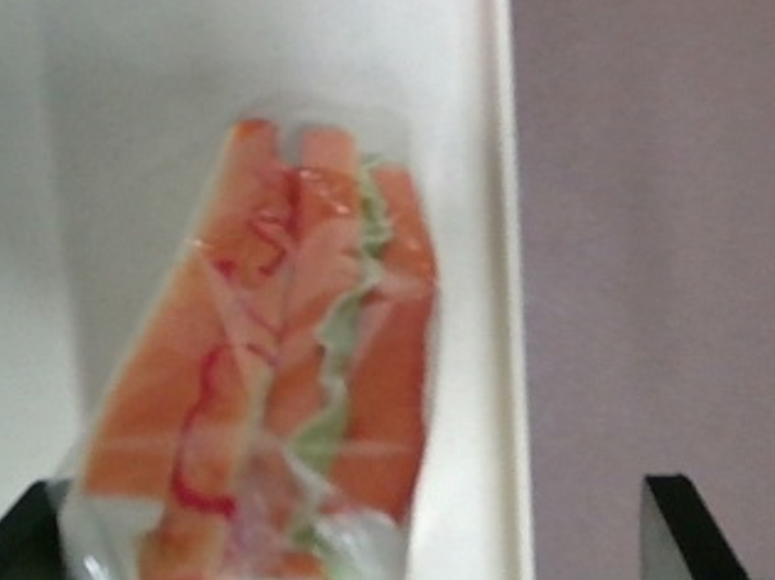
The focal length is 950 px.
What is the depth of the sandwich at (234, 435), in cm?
14.4
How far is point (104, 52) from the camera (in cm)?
22.0
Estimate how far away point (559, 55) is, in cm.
23.6
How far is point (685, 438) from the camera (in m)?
0.25
